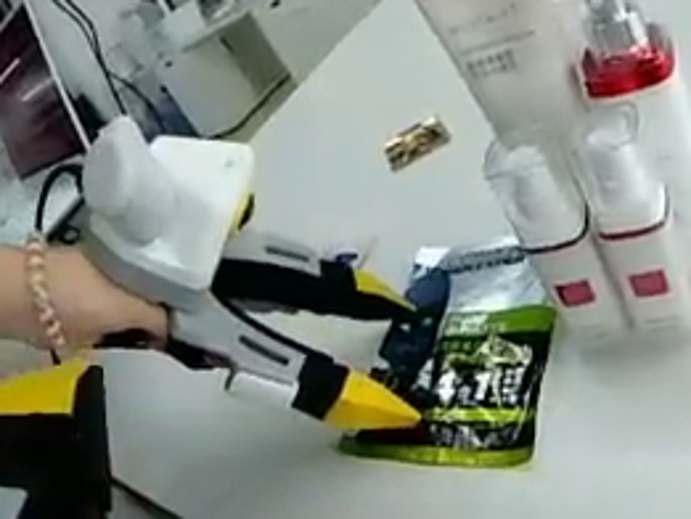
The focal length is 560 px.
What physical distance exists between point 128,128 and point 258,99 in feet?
12.483

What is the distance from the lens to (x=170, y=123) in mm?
3894

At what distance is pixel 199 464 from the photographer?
1.184 ft

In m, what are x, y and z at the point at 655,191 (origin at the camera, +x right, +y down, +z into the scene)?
(0.110, -0.020, 0.178)

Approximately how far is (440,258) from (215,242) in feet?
0.611

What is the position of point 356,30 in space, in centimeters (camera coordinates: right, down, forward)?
(1.6, -46.0, 106.2)

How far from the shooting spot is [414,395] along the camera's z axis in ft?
0.994

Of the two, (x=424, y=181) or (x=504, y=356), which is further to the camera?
(x=424, y=181)

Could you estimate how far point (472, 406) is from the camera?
27.4cm

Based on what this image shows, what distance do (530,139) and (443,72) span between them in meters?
0.470

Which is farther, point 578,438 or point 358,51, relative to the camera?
point 358,51

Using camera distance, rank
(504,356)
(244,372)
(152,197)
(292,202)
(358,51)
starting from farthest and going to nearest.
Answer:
(358,51), (292,202), (504,356), (244,372), (152,197)

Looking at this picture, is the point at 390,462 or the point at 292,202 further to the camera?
the point at 292,202

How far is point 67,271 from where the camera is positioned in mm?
260

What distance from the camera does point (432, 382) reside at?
302 mm

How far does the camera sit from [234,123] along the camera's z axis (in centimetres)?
380.4

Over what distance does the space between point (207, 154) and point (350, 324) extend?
0.589ft

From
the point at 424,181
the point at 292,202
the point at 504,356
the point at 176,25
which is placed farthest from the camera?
the point at 176,25

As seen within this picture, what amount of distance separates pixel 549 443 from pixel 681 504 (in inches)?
2.79

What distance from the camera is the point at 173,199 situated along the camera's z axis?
0.750 ft

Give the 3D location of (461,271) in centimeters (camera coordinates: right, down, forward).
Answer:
(7.4, 0.9, 35.4)

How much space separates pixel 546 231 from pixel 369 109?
20.03 inches

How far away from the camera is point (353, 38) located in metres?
1.023
